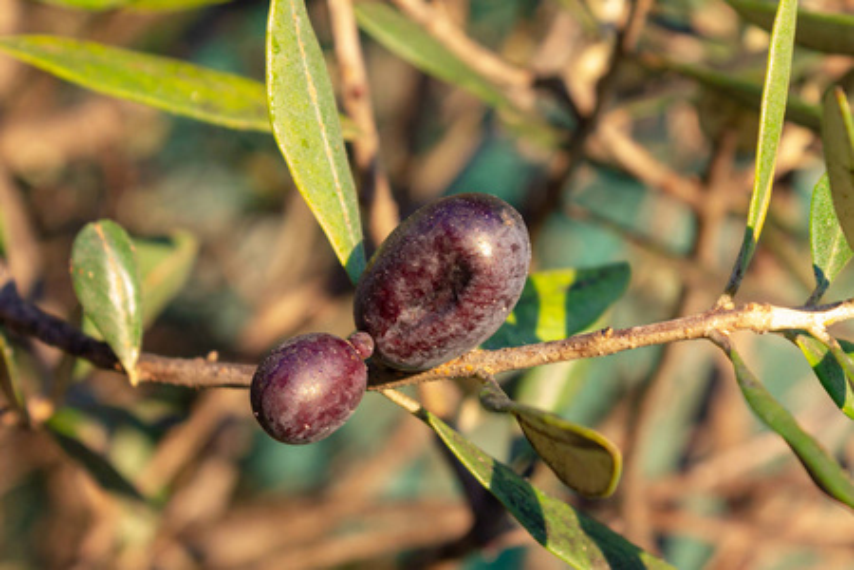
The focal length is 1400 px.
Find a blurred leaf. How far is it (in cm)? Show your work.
Pixel: (111, 289)
Endpoints: (93, 223), (133, 384)
Apparent size = √((133 − 93)² + (384 − 223)²) = 166 px
True size ≈ 2.0 cm
Distance = focal length × true size / apparent size = 1400 × 2.0 / 166 = 16.9 cm
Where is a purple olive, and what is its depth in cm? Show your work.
Pixel: (443, 282)
Endpoints: (374, 358), (513, 209)
Apparent size = √((513 − 374)² + (358 − 209)²) = 204 px
True size ≈ 2.0 cm
Distance = focal length × true size / apparent size = 1400 × 2.0 / 204 = 13.7 cm
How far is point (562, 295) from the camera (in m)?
0.183
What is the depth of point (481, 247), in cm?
13.9
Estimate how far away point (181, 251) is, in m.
0.241
